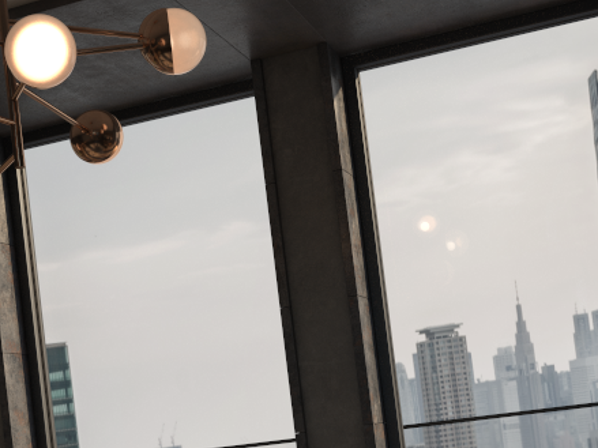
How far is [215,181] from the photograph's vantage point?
20.5 ft

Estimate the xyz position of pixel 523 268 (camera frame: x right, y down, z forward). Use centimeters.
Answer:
(104, 22, 574)

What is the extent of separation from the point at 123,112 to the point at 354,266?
1.59 meters

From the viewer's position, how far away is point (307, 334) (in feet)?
18.8

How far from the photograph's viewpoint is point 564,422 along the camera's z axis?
558 cm

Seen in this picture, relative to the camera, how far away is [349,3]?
542 cm

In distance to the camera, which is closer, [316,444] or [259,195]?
[316,444]

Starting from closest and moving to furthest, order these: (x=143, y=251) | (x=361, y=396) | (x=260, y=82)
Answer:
(x=361, y=396) < (x=260, y=82) < (x=143, y=251)

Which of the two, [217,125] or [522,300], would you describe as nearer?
[522,300]

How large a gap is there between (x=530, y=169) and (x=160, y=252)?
1897 millimetres

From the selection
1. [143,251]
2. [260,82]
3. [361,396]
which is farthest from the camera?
[143,251]

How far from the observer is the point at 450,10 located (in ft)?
18.7

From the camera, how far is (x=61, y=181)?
21.4 ft

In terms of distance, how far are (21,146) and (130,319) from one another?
280cm

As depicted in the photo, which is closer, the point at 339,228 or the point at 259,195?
the point at 339,228

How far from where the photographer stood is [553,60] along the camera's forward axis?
230 inches

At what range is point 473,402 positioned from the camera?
5.72 meters

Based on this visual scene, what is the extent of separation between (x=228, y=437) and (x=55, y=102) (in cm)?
191

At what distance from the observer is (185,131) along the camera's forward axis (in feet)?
20.8

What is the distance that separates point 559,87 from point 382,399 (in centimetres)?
165

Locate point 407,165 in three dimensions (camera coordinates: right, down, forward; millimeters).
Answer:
(519, -272, 5975)

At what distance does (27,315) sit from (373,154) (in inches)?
80.1

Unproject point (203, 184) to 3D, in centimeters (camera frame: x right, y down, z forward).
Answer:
(-49, -20, 627)
